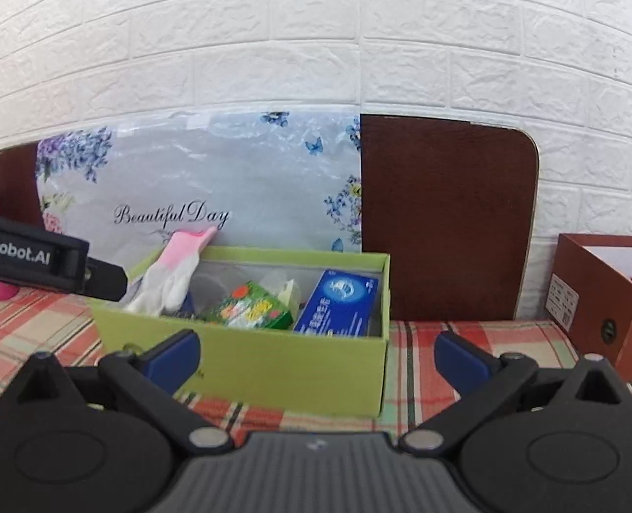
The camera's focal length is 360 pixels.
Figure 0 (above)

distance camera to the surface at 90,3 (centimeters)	36.5
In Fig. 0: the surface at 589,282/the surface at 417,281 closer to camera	surface at 589,282
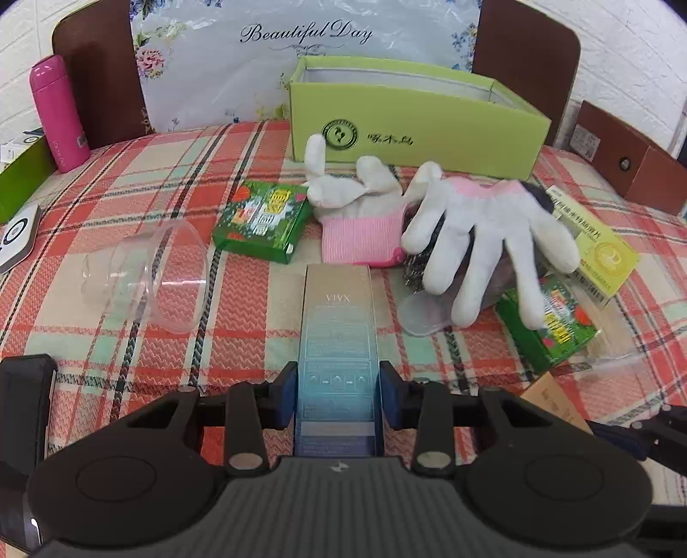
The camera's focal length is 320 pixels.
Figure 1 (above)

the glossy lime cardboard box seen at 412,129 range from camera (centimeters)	28.2
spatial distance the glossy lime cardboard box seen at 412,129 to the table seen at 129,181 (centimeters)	31.5
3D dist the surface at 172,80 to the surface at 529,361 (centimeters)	52.5
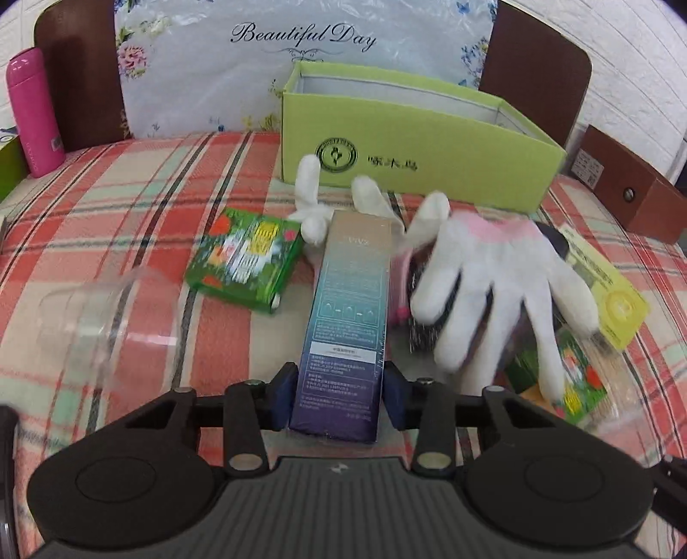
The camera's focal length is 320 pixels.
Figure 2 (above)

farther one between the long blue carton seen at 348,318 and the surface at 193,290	surface at 193,290
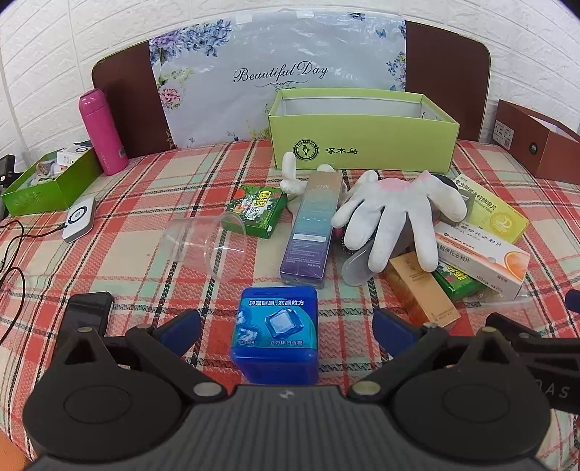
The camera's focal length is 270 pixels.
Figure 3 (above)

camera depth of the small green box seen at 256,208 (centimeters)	30.4
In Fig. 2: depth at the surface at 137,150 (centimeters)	31.2
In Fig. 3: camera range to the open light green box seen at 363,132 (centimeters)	34.0
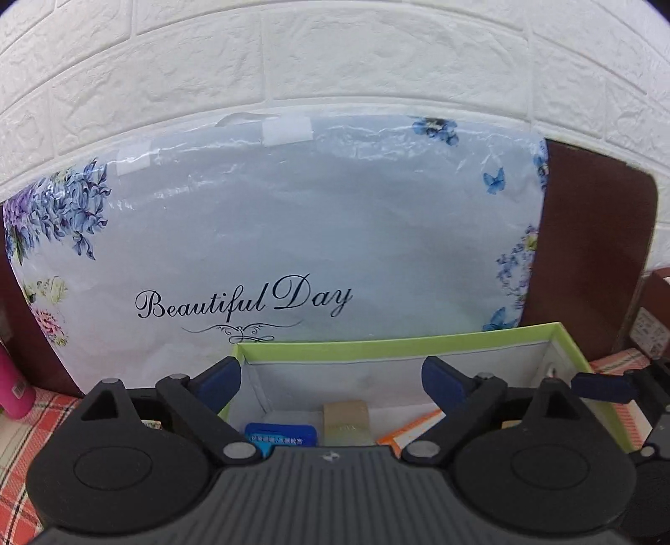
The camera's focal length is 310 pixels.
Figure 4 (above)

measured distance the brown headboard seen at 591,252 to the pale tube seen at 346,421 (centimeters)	27.9
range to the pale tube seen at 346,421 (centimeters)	25.4
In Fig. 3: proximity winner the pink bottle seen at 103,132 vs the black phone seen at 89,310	black phone
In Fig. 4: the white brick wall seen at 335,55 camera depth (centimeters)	16.4
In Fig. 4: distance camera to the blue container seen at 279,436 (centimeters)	20.0
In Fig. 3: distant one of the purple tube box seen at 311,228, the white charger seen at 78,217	white charger
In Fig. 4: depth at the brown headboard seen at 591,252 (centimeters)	21.7
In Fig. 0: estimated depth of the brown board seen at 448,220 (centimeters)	40.1
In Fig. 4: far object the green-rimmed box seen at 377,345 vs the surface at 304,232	green-rimmed box seen at 377,345
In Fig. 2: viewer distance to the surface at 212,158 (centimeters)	29.9
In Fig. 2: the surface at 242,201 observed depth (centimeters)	25.5
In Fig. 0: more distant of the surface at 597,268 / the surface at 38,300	surface at 38,300
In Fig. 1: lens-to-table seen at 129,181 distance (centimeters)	29.2
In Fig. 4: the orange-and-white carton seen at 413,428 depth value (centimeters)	23.5
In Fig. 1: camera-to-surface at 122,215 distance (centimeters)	25.3
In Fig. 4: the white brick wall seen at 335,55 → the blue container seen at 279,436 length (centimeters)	26.3
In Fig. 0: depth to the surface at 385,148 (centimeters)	38.4
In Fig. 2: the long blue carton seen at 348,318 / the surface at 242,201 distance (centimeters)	16.2
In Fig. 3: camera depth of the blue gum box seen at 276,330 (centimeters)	16.1
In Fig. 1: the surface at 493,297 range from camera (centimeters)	19.9
